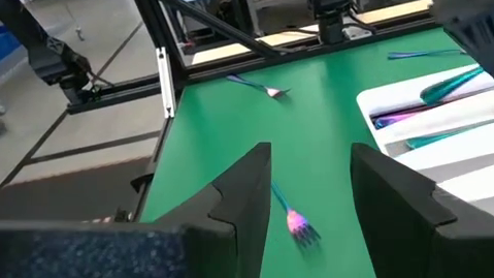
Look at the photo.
Right now, the pink-tined fork located at [294, 217] is 31.3 centimeters from the gripper tips.
